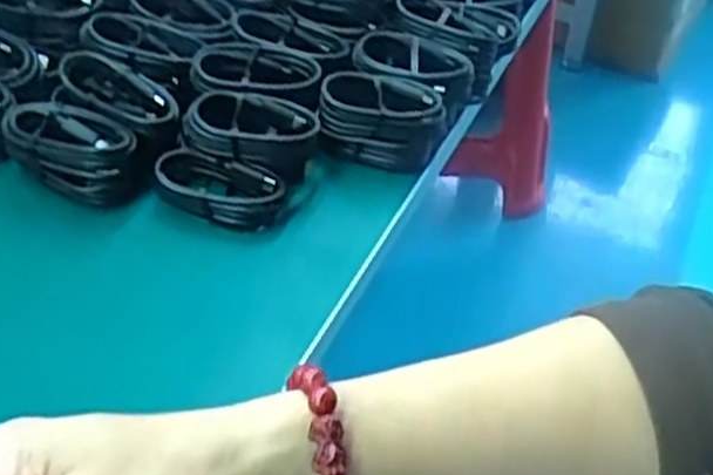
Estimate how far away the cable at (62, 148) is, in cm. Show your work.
Edges: (1, 126), (142, 177)
Actual size ≈ 8.3 cm
Size in the image = sqrt((142 - 1)^2 + (177 - 126)^2) = 150 px
Focal length ≈ 910 px
Distance from the camera = focal length * actual size / size in the image = 910 * 8.3 / 150 = 50.4 cm
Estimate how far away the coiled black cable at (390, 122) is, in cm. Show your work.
Edges: (320, 120), (446, 120)
Actual size ≈ 7.6 cm
Size in the image = 446 - 320 = 126 px
Distance from the camera = focal length * actual size / size in the image = 910 * 7.6 / 126 = 54.9 cm
